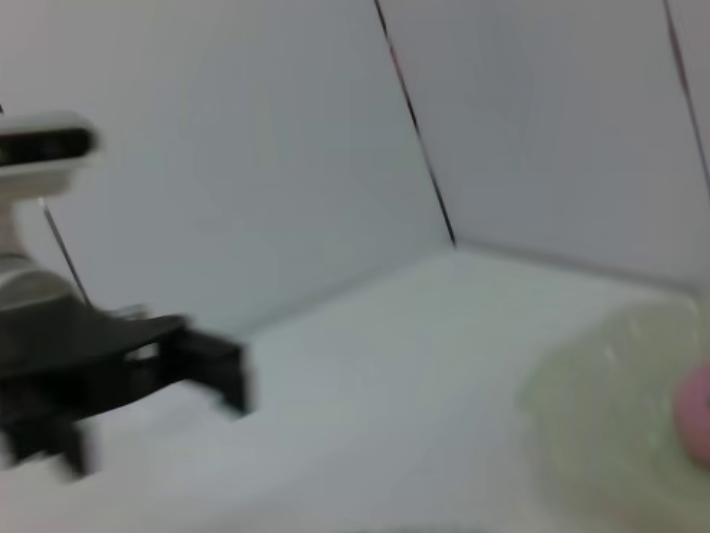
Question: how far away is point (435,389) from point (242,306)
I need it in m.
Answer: 0.332 m

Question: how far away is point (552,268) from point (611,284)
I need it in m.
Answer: 0.092 m

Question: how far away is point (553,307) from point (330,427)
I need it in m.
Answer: 0.227 m

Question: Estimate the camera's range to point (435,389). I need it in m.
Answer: 0.684 m

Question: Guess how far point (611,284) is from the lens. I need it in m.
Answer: 0.772 m

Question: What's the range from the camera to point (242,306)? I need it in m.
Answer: 0.953 m

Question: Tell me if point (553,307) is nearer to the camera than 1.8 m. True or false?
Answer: true

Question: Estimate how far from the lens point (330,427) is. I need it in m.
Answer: 0.678 m

